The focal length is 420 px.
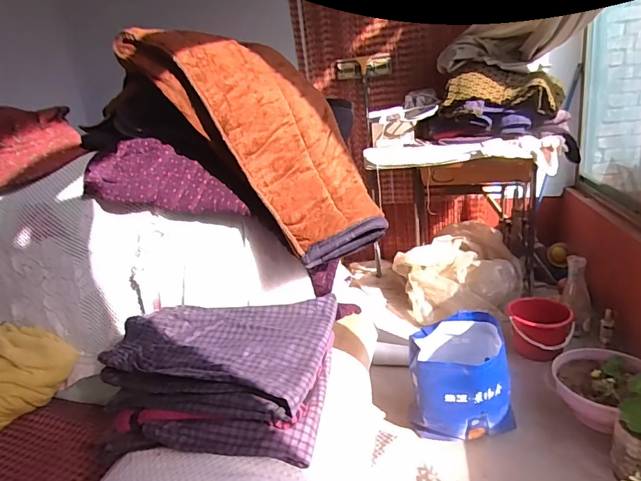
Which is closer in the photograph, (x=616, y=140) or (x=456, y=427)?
(x=456, y=427)

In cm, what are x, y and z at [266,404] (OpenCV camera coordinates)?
(-6.6, 20.1, 52.0)

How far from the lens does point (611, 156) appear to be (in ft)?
7.71

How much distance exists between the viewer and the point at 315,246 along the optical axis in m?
0.63

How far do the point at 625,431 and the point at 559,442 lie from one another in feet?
0.93

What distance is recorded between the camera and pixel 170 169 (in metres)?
0.78

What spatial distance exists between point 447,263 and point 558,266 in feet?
2.08

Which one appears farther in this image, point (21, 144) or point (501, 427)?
point (501, 427)

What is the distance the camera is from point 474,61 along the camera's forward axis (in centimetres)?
191.0

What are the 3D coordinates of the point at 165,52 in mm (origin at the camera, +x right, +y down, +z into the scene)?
(-273, -331, 746)

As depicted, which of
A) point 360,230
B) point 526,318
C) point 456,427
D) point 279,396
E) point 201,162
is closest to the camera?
point 279,396

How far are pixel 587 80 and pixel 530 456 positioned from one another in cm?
190.3

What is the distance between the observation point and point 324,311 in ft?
2.25

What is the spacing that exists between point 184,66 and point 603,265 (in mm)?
2000

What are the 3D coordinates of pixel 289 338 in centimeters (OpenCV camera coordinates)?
(-4.6, 14.4, 62.0)

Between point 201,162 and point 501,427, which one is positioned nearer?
point 201,162

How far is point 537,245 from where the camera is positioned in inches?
88.28

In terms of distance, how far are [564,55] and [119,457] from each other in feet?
8.48

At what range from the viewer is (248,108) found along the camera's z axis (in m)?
0.70

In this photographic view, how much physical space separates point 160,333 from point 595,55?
95.90 inches

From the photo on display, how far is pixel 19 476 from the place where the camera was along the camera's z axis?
71.7 cm

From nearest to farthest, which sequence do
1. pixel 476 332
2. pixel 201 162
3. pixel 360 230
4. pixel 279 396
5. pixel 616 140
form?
1. pixel 279 396
2. pixel 360 230
3. pixel 201 162
4. pixel 476 332
5. pixel 616 140

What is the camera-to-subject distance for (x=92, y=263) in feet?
2.74
